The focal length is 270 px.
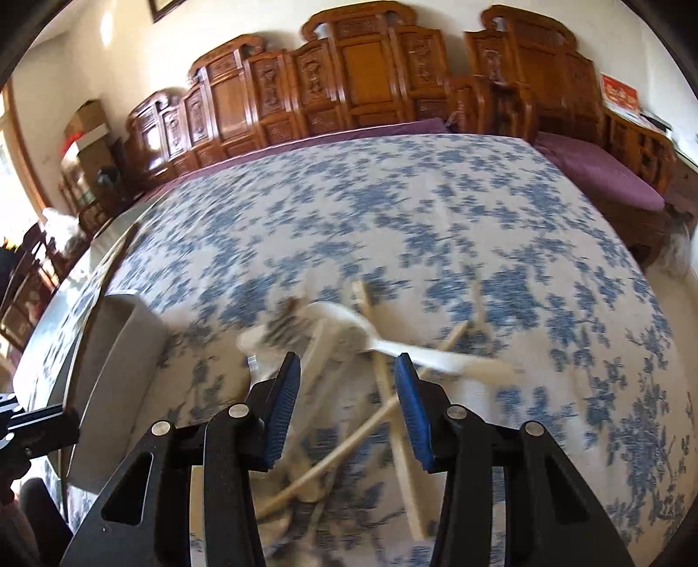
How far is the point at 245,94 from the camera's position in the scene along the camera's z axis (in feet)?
3.277

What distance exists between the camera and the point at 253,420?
0.075 metres

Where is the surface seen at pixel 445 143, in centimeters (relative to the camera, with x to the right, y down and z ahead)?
(18.8, -28.9, 43.3)

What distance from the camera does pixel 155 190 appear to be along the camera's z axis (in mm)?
1319

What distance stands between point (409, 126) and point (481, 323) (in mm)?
1011

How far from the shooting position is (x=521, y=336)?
0.529ft

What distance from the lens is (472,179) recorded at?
321mm

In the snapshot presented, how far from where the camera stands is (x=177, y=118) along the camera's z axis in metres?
1.108

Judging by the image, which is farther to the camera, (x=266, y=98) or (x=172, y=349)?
(x=266, y=98)

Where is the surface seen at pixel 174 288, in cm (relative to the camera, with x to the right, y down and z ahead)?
(-21.8, -0.8, 28.8)

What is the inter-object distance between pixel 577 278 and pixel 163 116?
1.975m

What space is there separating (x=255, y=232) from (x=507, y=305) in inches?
11.51

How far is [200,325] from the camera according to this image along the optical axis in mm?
234

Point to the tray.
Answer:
(118, 349)

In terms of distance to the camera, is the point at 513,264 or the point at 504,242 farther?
the point at 504,242

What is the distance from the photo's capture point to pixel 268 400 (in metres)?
0.086

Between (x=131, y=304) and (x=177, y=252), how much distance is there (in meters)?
0.150

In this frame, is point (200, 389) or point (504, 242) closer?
point (200, 389)
